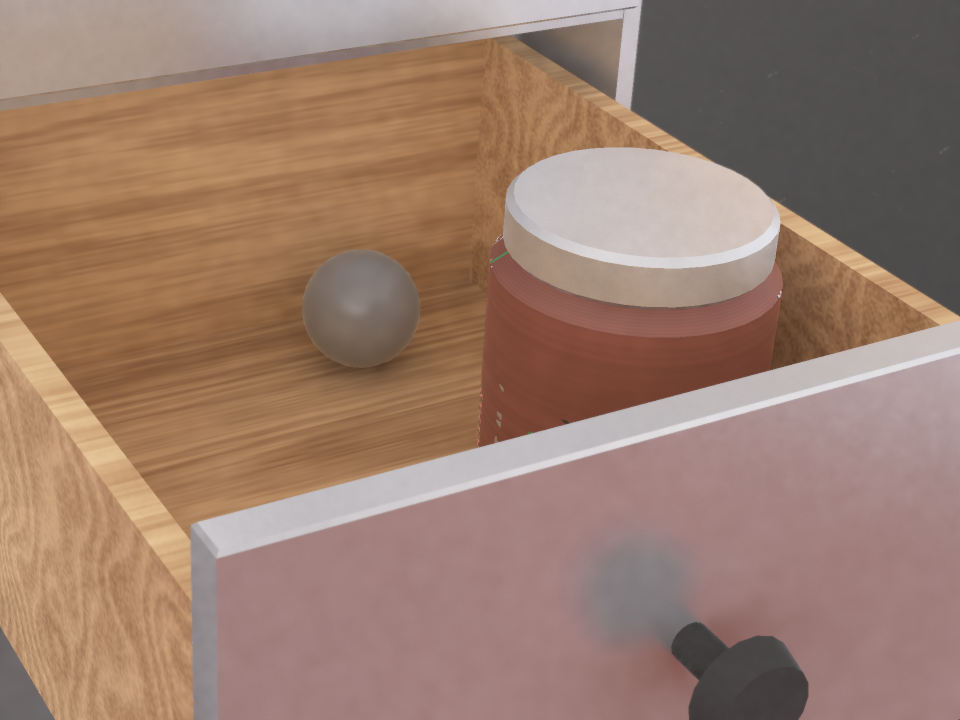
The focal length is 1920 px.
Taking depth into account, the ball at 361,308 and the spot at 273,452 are 2.3 inches apart.
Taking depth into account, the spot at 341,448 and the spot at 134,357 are 3.5 inches apart.
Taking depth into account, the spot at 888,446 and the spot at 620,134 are 7.7 inches apart.
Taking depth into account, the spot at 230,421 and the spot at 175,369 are 1.5 inches apart.
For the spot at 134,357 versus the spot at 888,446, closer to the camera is the spot at 888,446.
